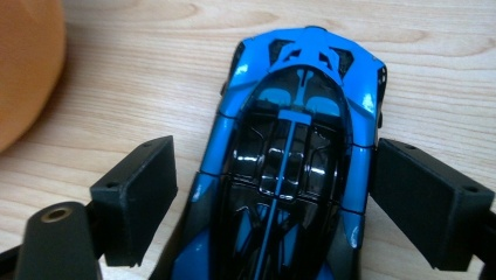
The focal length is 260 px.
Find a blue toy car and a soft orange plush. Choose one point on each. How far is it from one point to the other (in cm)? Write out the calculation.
Blue toy car: pixel (270, 225), depth ≈ 7.6 cm
Soft orange plush: pixel (32, 18), depth ≈ 10.2 cm
Difference in the image plane ≈ 12.0 cm
Depth difference = 10.2 - 7.6 = 2.6 cm
Straight-line distance = √(difference in the image plane² + depth difference²) = √(12.0² + 2.6²) = 12.3 cm
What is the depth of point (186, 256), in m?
0.074
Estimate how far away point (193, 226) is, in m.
0.076
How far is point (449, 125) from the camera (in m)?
0.119
